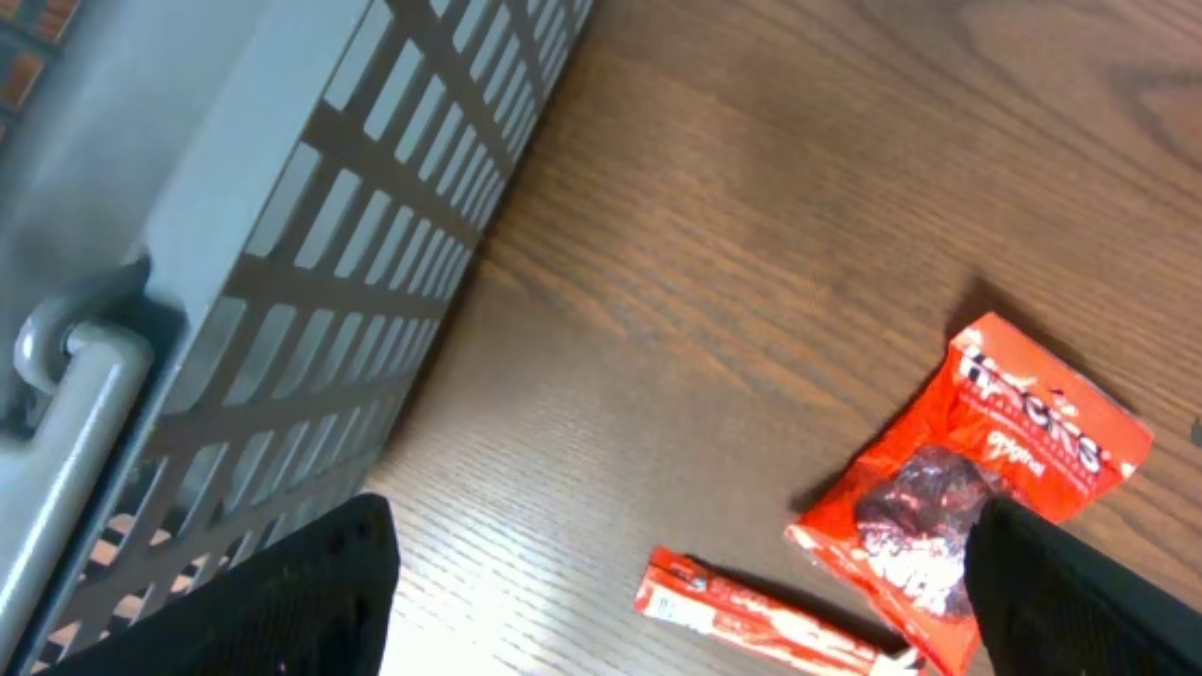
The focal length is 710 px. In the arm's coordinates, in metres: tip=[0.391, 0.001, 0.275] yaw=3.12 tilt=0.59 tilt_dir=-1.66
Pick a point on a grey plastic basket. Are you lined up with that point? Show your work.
Grey plastic basket: pixel (269, 135)
Going straight down, the gripper lands at: (648, 421)
Error right in the image ≈ -0.068 m
Error up in the image ≈ 0.062 m
Image right, in the arm's axes = (cos(yaw), sin(yaw)) = (cos(3.12), sin(3.12)) = (-1.000, 0.022)
Image up, in the arm's axes = (-sin(yaw), cos(yaw)) = (-0.022, -1.000)
Move = error right · image right + error up · image up = -0.068 · (-1.000, 0.022) + 0.062 · (-0.022, -1.000) = (0.067, -0.063) m
Target = tip + move = (0.391, 0.001) + (0.067, -0.063) = (0.458, -0.062) m
Distance to move = √(0.067² + (-0.063)²) = 0.092 m
Lined up (within 0.02 m)? 0.092 ≥ 0.02, so no
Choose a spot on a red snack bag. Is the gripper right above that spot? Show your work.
Red snack bag: pixel (1010, 430)
Going straight down, the gripper lands at: (648, 421)
Error right in the image ≈ 0.178 m
Error up in the image ≈ -0.001 m
Image right, in the arm's axes = (cos(yaw), sin(yaw)) = (cos(3.12), sin(3.12)) = (-1.000, 0.022)
Image up, in the arm's axes = (-sin(yaw), cos(yaw)) = (-0.022, -1.000)
Move = error right · image right + error up · image up = 0.178 · (-1.000, 0.022) + (-0.001) · (-0.022, -1.000) = (-0.178, 0.005) m
Target = tip + move = (0.391, 0.001) + (-0.178, 0.005) = (0.213, 0.006) m
Distance to move = √((-0.178)² + 0.005²) = 0.178 m
Lined up (within 0.02 m)? 0.178 ≥ 0.02, so no
